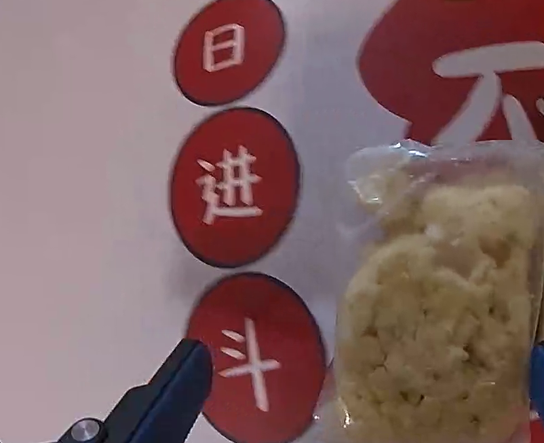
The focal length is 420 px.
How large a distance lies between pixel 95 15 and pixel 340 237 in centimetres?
19.4

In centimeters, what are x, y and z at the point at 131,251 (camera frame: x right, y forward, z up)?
(-5.9, 16.6, -1.2)

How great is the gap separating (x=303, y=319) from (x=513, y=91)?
11.8cm

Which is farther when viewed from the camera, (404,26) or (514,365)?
(404,26)

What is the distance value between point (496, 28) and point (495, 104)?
0.039 meters

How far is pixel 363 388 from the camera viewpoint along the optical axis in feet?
0.360

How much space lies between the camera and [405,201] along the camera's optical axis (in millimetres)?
119

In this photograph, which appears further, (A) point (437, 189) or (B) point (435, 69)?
(B) point (435, 69)

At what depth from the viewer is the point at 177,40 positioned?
185mm

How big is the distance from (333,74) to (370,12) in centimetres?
3.6

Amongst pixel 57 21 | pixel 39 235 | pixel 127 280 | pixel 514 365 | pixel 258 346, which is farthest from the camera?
pixel 57 21

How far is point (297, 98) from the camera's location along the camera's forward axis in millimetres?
160

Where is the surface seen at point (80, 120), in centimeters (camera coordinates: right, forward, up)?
(-9.9, 19.1, 5.0)

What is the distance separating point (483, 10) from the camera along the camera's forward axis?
0.147m

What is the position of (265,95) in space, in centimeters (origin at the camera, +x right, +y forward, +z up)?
(-0.4, 16.4, 5.0)

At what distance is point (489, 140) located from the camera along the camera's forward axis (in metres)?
0.135

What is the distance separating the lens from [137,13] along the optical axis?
0.199m

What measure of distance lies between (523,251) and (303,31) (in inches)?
4.95

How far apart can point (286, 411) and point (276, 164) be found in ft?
0.293

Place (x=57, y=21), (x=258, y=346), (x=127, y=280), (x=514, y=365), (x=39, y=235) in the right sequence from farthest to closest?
1. (x=57, y=21)
2. (x=39, y=235)
3. (x=127, y=280)
4. (x=258, y=346)
5. (x=514, y=365)

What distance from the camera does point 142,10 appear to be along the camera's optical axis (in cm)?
19.8

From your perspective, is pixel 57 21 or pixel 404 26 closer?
pixel 404 26

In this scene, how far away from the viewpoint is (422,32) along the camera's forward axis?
0.499 ft
